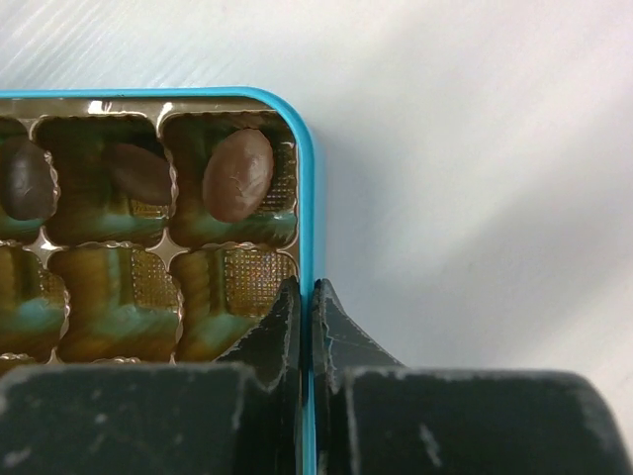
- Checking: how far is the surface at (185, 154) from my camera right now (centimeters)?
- ~16.4cm
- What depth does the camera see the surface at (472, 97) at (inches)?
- ~7.0in
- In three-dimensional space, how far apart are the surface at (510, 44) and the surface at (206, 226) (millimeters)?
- ~145mm
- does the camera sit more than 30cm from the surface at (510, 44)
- nope
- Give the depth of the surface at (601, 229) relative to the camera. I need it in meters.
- ~0.183m
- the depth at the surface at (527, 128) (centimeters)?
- ~17.9cm
